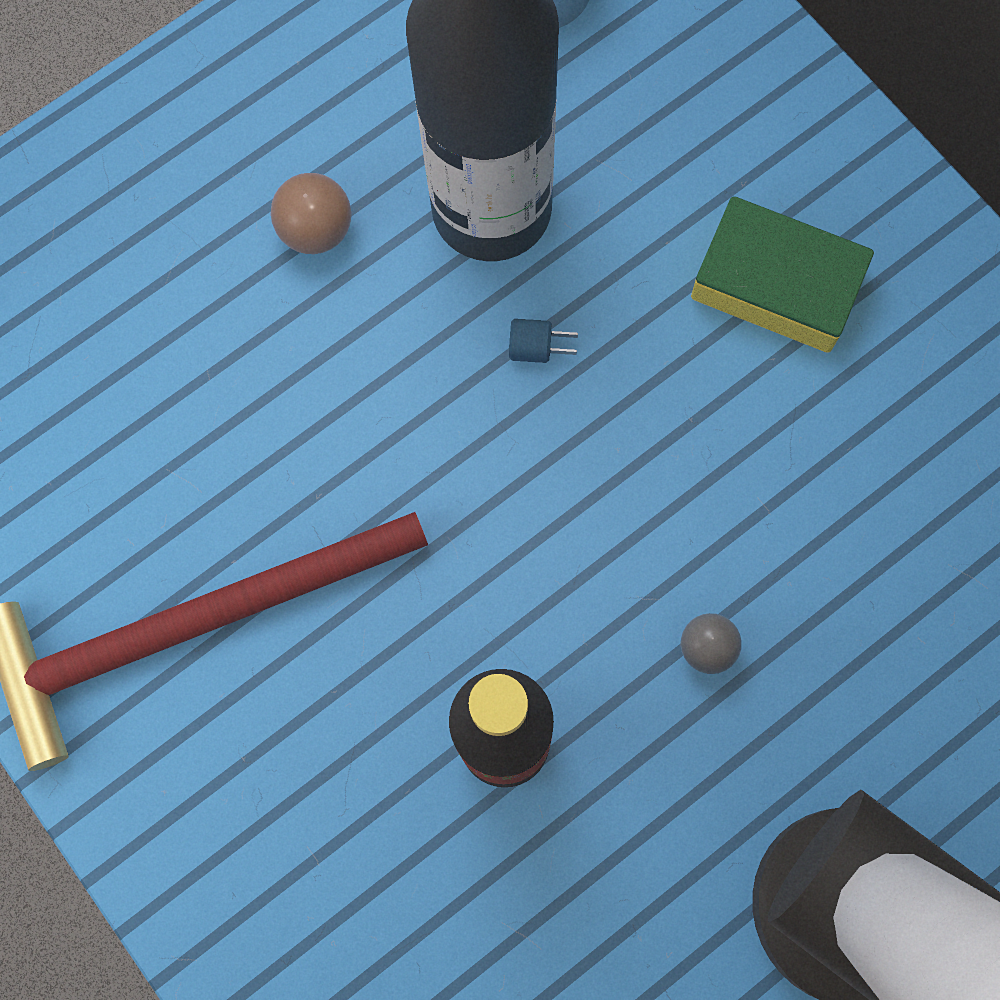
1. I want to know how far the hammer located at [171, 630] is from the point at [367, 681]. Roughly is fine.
134 mm
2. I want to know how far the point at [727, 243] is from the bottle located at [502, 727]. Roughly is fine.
429 mm
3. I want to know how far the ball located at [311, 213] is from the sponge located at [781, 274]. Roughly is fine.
327 mm
